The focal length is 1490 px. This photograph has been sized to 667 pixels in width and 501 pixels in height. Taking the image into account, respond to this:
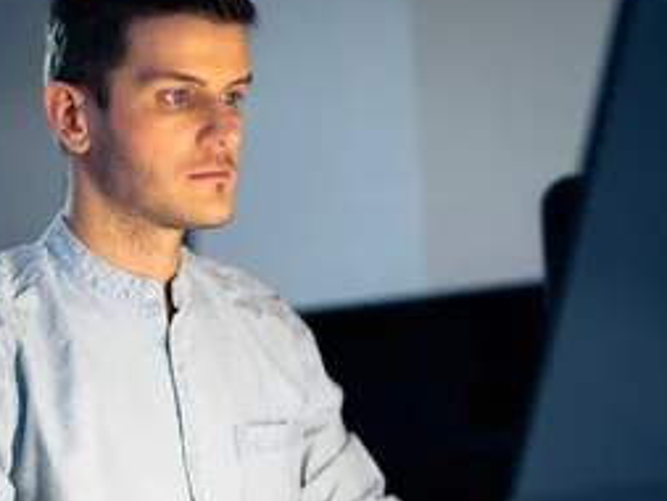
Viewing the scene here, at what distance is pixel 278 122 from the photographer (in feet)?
13.8

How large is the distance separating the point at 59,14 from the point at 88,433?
0.46 meters

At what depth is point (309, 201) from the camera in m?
4.11

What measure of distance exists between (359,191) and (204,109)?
2.50 metres

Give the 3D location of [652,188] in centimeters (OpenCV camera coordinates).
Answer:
(15, -3, 74)

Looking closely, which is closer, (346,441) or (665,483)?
(665,483)

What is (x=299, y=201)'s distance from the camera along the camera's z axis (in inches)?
163

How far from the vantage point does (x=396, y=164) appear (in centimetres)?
385

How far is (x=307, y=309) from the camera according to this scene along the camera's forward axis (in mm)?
3774

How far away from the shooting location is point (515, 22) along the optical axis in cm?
384

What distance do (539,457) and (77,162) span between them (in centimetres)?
95

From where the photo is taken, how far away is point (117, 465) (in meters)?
1.44

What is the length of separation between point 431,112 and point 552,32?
1.13ft

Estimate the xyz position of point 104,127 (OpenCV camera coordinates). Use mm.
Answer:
(-235, -126, 1527)

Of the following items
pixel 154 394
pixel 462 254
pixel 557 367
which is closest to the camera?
pixel 557 367

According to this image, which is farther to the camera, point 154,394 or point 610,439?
point 154,394

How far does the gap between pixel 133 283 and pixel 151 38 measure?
250mm

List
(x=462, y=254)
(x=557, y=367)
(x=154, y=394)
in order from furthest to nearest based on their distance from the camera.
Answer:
(x=462, y=254) > (x=154, y=394) > (x=557, y=367)

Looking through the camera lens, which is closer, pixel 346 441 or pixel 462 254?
pixel 346 441

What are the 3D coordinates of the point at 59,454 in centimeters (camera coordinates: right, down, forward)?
(-26, 20, 141)

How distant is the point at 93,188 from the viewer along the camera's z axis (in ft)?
5.08

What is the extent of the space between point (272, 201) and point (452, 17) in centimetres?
74

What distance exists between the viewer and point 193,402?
1.51m
